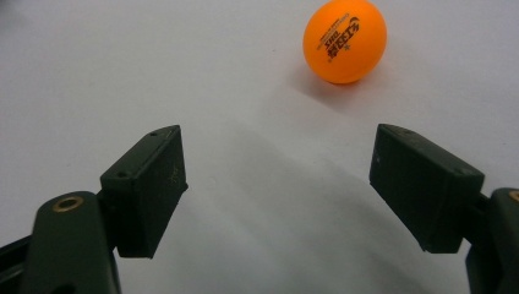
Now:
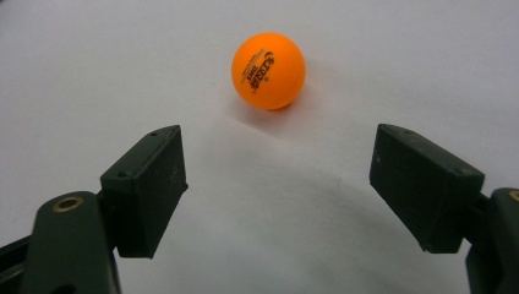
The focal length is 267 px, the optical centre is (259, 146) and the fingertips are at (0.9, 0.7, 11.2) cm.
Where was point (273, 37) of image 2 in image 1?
[360, 2]
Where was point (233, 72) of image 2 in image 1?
[306, 36]
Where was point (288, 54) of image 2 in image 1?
[371, 23]
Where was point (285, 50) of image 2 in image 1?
[370, 19]
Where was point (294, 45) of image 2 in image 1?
[379, 15]
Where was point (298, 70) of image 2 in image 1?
[378, 43]
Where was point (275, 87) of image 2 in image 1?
[351, 59]
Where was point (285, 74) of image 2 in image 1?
[365, 45]
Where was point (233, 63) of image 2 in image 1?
[308, 25]
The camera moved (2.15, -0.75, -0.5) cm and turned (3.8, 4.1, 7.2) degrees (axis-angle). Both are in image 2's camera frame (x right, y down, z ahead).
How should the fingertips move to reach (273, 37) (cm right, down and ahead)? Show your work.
Match in image 1: (360, 2)
Lens distortion: small
Corrected for the turn = (360, 2) rotated by (-3.8, -4.1, -7.2) degrees = (319, 17)
Disparity in x = 319 - 273 = 46 px
Pixels from centre = 319 - 259 = 60 px
Depth = (focal length * move right - pixels from centre * move ahead) / disparity = (267 * 2.15 - 60 * (-0.5)) / 46 = (574.05 - (-30)) / 46 = 604.05 / 46 = 13.1 cm
Right of the camera = (x - centre x) * depth / focal length = (273 - 259) * 13.1 / 267 = 0.7 cm
Down from the camera = (y - centre y) * depth / focal length = (37 - 146) * 13.1 / 267 = -5.3 cm
Offset = (right, down, depth) - fingertips = (0.7, -5.3, 13.1) - (0.9, 0.7, 11.2) = (-0.2, -6.0, 1.9) cm
Would closing now pinch that exact spot? no
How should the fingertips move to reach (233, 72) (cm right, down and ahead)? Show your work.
Match in image 1: (306, 36)
Lens distortion: small
Corrected for the turn = (306, 36) rotated by (-3.8, -4.1, -7.2) degrees = (273, 53)
Disparity in x = 273 - 233 = 40 px
Pixels from centre = 273 - 259 = 14 px
Depth = (focal length * move right - pixels from centre * move ahead) / disparity = (267 * 2.15 - 14 * (-0.5)) / 40 = (574.05 - (-7)) / 40 = 581.05 / 40 = 14.5 cm
Right of the camera = (x - centre x) * depth / focal length = (233 - 259) * 14.5 / 267 = -1.4 cm
Down from the camera = (y - centre y) * depth / focal length = (72 - 146) * 14.5 / 267 = -4.0 cm
Offset = (right, down, depth) - fingertips = (-1.4, -4.0, 14.5) - (0.9, 0.7, 11.2) = (-2.3, -4.7, 3.3) cm
Would closing now pinch that exact spot? no
